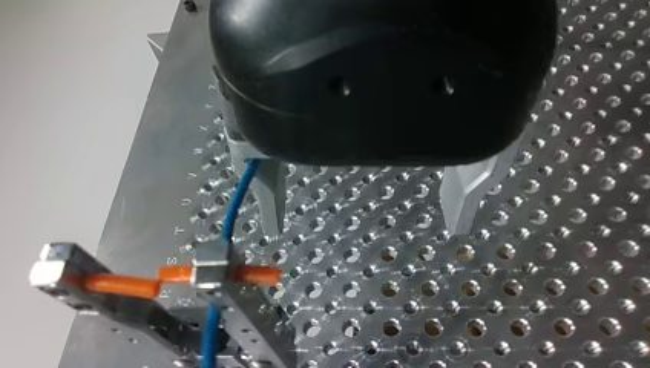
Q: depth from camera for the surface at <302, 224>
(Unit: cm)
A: The surface at <302, 224> lies at roughly 26.9 cm from the camera.
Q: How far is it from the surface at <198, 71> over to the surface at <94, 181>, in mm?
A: The surface at <94, 181> lies at a distance from the surface at <198, 71> of about 112 mm.
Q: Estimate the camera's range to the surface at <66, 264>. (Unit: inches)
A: In this image, the depth of the surface at <66, 264> is roughly 3.0 in.
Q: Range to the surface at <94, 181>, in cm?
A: Looking through the camera, the surface at <94, 181> is about 31.3 cm away.
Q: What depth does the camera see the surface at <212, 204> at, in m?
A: Seen from the camera, the surface at <212, 204> lies at a depth of 0.286 m.
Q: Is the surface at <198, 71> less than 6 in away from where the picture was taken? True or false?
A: false
